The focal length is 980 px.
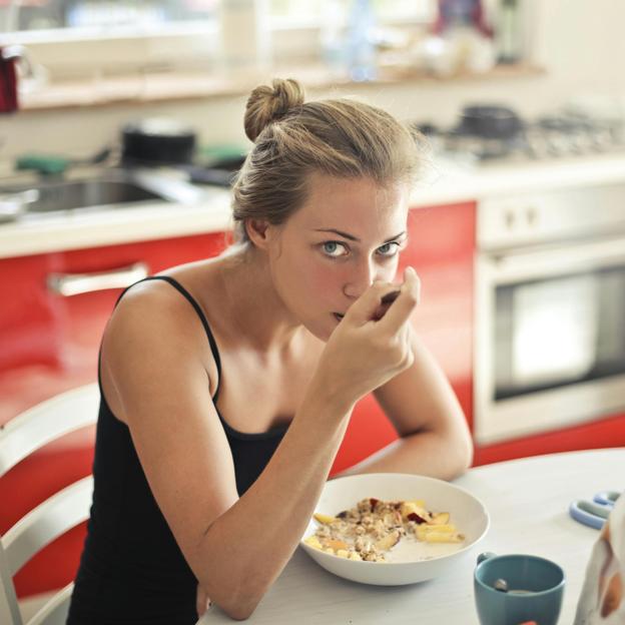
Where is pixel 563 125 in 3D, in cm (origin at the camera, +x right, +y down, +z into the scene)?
(69, -51, 267)

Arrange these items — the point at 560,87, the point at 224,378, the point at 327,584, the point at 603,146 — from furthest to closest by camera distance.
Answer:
the point at 560,87 > the point at 603,146 > the point at 224,378 > the point at 327,584

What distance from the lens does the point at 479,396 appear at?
7.98 ft

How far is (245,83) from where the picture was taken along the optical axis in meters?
2.60

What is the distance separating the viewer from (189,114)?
2594 millimetres

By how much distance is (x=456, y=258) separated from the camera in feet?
7.61

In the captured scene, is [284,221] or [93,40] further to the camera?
[93,40]

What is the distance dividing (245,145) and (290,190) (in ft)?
4.84

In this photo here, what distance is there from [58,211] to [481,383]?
3.63 ft

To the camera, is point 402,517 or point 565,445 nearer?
point 402,517

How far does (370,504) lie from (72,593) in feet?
1.48

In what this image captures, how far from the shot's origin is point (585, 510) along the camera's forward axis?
113cm

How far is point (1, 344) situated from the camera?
75.2 inches

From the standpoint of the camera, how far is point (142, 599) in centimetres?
128

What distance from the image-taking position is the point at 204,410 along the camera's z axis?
3.67 ft

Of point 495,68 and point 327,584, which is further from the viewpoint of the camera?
point 495,68

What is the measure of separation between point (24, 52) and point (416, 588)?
190cm

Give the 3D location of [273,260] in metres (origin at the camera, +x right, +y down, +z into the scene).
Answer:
(-0.05, -0.06, 1.22)

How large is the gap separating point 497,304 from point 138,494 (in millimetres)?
1341

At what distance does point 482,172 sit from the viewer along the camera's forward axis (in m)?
2.34

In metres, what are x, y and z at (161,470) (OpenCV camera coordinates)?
(-0.17, 0.18, 1.08)

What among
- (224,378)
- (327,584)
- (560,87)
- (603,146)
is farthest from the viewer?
(560,87)

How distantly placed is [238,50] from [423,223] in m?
0.76
